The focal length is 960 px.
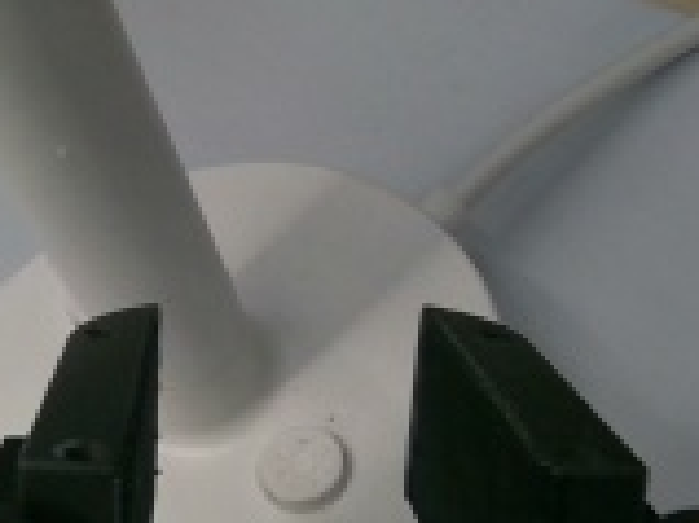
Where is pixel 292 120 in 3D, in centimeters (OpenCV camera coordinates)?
(-1.5, -3.4, 23.8)

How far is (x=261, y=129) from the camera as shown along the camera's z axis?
0.782 ft

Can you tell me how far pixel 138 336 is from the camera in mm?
98

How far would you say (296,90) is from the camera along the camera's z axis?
0.244 m

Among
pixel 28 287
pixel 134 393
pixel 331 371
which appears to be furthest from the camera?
pixel 28 287

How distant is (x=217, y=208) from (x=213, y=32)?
9.3 centimetres

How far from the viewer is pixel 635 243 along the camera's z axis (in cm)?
20.3

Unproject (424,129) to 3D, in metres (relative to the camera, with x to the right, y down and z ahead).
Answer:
(0.016, -0.030, 0.230)

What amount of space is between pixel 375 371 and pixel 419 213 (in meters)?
0.034

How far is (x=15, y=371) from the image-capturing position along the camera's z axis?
17.0 centimetres

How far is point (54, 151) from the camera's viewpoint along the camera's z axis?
0.346ft

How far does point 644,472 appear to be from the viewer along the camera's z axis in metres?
0.074

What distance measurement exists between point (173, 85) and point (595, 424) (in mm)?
193

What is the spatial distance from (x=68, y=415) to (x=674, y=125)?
0.174 metres

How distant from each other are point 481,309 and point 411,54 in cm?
9.9

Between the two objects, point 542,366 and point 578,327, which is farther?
point 578,327

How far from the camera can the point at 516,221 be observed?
0.210m

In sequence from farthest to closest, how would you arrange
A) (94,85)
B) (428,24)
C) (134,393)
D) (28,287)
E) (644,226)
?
(428,24) > (644,226) > (28,287) > (94,85) > (134,393)

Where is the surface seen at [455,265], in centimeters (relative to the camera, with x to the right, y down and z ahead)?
(1.7, 0.1, 17.0)

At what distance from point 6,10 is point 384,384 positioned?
0.089 meters

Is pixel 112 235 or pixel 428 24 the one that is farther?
pixel 428 24

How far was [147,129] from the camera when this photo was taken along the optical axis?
0.369 feet

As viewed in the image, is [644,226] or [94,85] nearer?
[94,85]
